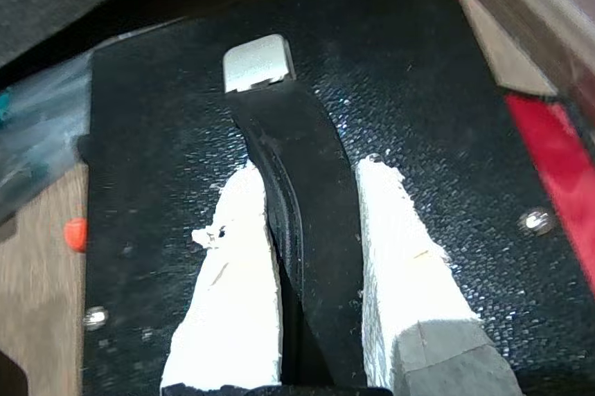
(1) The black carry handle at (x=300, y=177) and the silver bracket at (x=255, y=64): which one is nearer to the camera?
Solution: The black carry handle
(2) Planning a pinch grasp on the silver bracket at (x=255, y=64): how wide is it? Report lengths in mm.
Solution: About 22 mm
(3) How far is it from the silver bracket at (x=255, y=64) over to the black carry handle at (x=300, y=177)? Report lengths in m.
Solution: About 0.045 m
